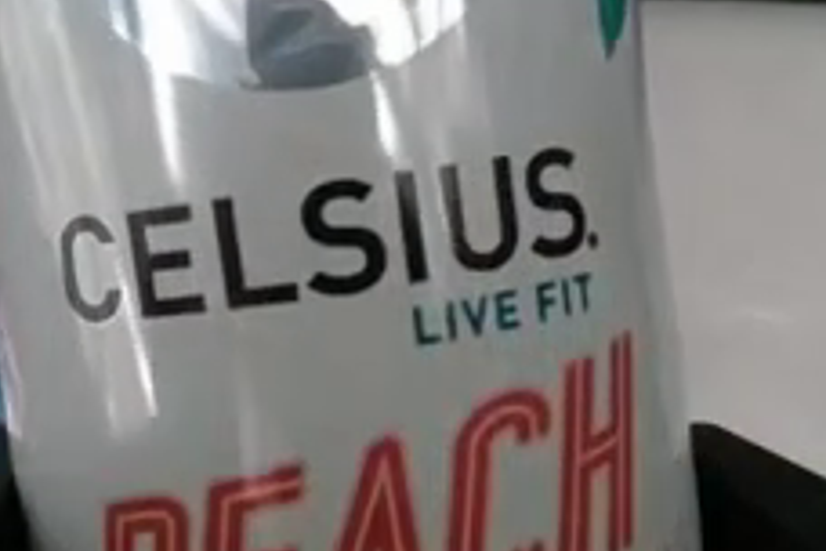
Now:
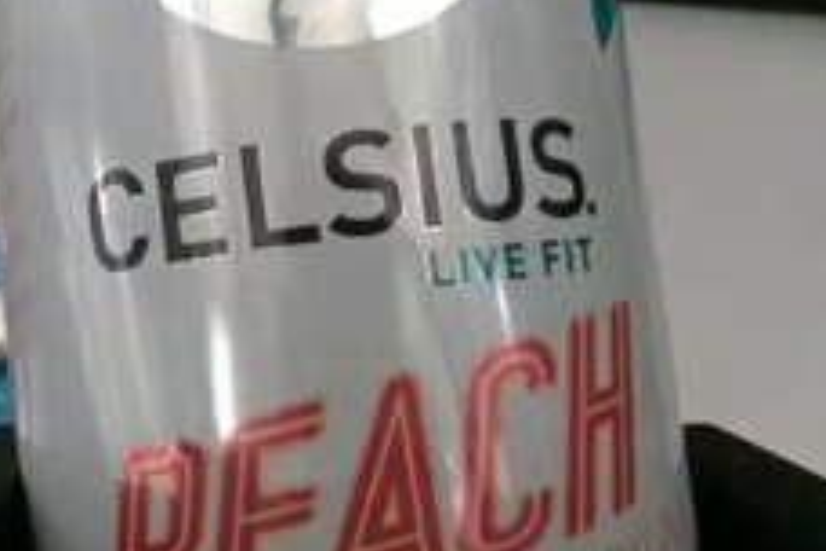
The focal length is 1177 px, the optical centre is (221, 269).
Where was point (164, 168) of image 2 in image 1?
moved
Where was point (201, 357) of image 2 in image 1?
moved
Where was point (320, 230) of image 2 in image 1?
moved
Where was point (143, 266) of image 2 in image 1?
moved
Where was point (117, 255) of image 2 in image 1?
moved
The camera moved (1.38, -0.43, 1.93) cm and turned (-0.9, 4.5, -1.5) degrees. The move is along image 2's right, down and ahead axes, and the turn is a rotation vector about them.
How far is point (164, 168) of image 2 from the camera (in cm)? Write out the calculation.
Match in image 1: it moved, so can't triangulate
Depth ≈ 8.1 cm
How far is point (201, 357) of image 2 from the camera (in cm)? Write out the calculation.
Match in image 1: it moved, so can't triangulate
Depth ≈ 8.0 cm
